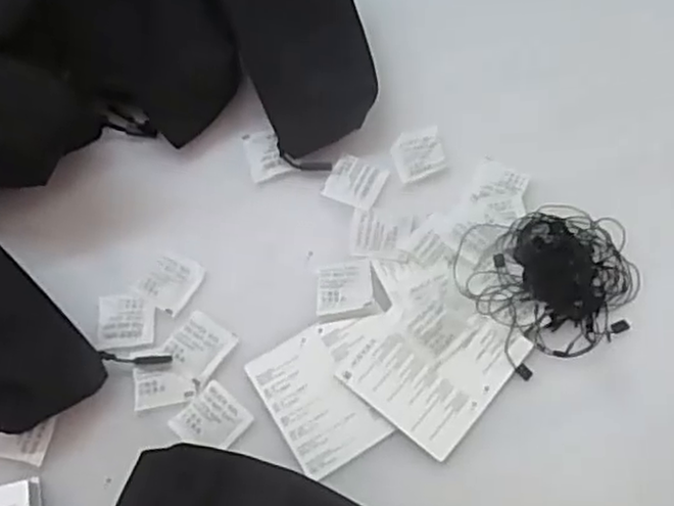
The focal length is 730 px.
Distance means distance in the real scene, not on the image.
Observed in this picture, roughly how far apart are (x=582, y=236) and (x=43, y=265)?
14.75 inches

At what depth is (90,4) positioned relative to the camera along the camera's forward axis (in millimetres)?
570

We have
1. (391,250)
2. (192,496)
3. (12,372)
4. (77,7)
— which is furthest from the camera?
(77,7)

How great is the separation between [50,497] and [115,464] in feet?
0.142

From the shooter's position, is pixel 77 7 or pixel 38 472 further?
pixel 77 7

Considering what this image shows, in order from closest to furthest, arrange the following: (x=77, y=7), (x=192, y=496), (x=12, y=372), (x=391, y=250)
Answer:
1. (x=192, y=496)
2. (x=12, y=372)
3. (x=391, y=250)
4. (x=77, y=7)

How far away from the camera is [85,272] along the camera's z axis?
1.690 ft

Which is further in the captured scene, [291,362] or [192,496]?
[291,362]

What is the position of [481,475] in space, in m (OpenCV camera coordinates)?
(0.088, 0.136, 0.447)

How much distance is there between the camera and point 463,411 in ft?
1.529

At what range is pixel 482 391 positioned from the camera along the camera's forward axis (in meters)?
0.470

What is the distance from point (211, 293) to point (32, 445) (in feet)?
0.490

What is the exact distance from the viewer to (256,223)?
53.0cm

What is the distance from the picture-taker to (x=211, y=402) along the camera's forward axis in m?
0.478

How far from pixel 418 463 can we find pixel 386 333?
0.087m

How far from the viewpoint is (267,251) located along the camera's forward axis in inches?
20.55

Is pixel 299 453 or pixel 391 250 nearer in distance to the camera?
pixel 299 453

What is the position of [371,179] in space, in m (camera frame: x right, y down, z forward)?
(0.025, -0.054, 0.540)

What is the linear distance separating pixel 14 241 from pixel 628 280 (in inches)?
16.62

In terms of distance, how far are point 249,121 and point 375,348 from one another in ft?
0.656

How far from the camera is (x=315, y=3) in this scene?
0.558 m

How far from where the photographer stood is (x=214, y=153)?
55.5cm

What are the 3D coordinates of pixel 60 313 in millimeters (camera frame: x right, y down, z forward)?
(-183, 40, 487)
